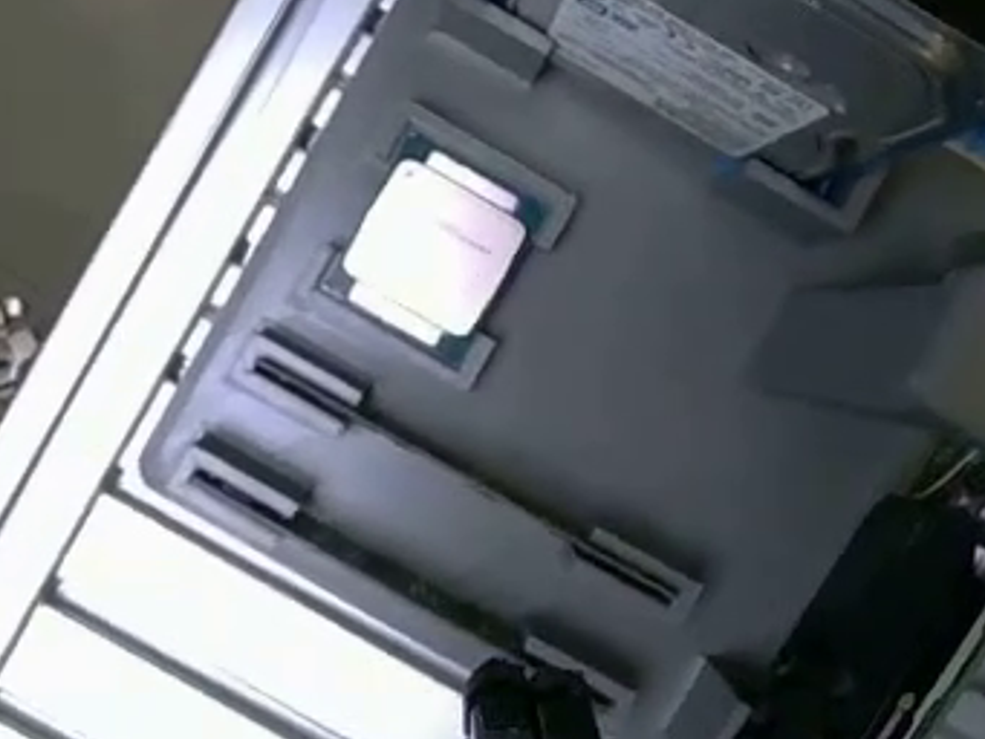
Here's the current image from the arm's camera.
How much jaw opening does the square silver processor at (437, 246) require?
I'd estimate 4.3 centimetres.
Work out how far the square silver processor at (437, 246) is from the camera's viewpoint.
Looks like 31.9 centimetres.
